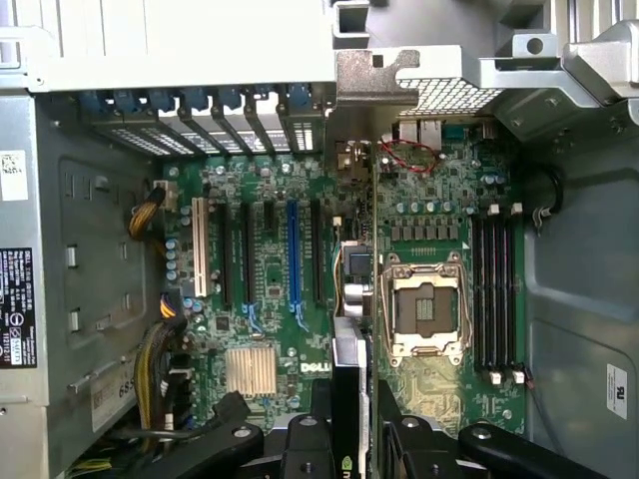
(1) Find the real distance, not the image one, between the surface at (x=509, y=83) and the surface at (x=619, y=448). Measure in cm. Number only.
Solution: 23.3
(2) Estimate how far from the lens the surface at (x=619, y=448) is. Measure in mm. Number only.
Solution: 242
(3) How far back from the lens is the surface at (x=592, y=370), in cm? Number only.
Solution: 26.7
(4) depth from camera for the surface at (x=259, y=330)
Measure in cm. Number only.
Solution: 34.5
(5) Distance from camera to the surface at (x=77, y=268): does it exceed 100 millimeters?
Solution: yes
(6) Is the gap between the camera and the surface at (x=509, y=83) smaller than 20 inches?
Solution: yes
